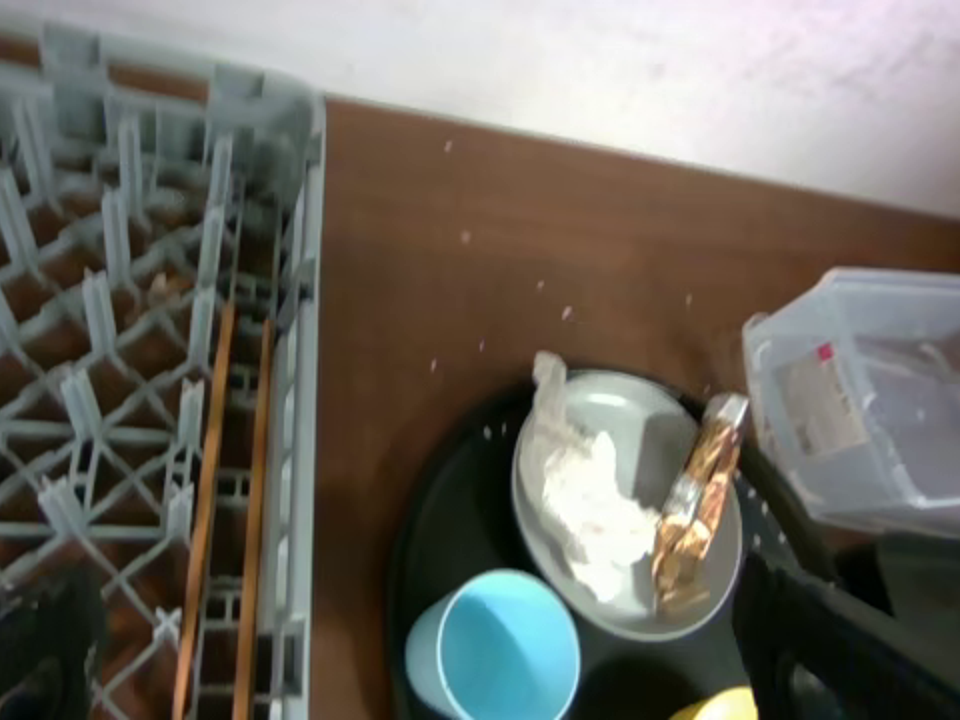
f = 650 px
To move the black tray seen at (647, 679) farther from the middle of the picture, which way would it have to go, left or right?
right

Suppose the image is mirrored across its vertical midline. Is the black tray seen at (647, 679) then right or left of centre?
left

